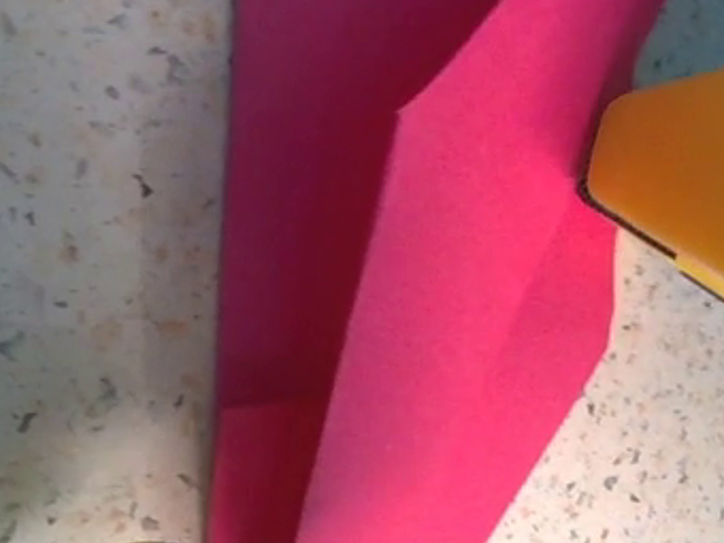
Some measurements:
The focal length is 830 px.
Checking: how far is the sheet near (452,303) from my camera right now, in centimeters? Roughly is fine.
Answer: That's 12 centimeters.
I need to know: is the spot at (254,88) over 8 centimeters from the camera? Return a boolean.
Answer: true
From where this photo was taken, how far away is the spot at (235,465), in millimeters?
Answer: Maybe 116 millimeters.
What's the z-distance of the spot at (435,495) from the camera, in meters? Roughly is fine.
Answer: The depth is 0.14 meters.
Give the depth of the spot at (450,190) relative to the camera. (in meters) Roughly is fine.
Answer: About 0.11 meters from the camera.
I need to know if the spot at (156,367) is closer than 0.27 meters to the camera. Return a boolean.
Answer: true
